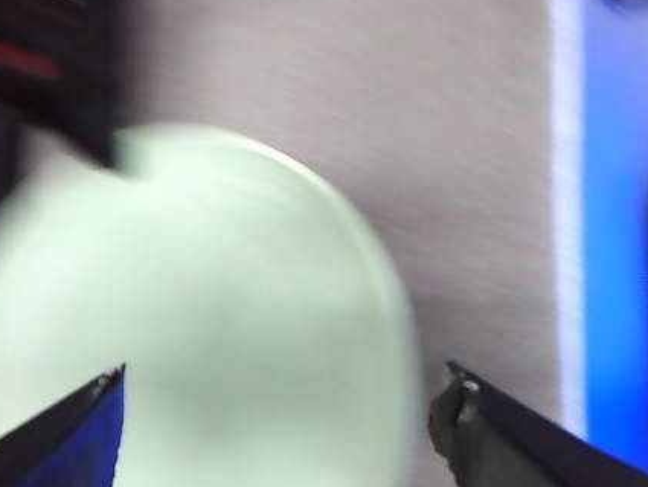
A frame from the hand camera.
<question>In this wrist-cam shot, is the green plate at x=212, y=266 on the left or the right side of the fingers? Tell me briefly.</question>
<answer>Looks like left.</answer>
<question>How far ahead, along the approach direction, is the green plate from the gripper fingers? Tell me briefly.</question>
<answer>Roughly 18.4 centimetres ahead of the tips.</answer>
